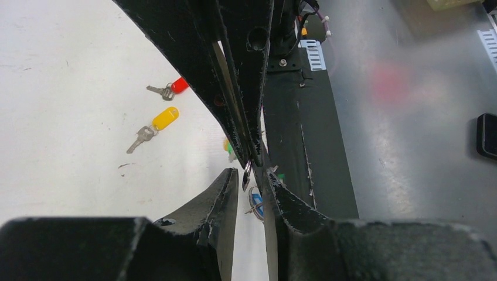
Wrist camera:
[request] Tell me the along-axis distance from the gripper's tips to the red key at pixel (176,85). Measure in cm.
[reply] 26.3 centimetres.
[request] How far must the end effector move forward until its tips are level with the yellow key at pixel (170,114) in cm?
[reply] 21.0 centimetres.
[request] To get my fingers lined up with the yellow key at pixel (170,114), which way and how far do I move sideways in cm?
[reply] 12.8 centimetres left.
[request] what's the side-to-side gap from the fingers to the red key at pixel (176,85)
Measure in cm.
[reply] 12.4 centimetres left.
